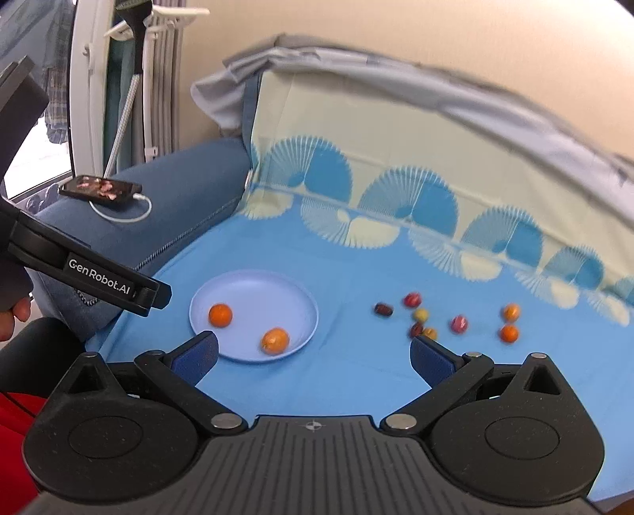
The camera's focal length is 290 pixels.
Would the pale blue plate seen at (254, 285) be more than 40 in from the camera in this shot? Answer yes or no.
no

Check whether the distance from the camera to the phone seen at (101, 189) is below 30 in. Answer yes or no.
yes

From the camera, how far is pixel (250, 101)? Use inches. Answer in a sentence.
The camera's distance to pixel (250, 101) comes out to 29.9 in.

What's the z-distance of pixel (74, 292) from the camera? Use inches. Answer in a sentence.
Measured from the camera, pixel (74, 292) is 12.2 in away.

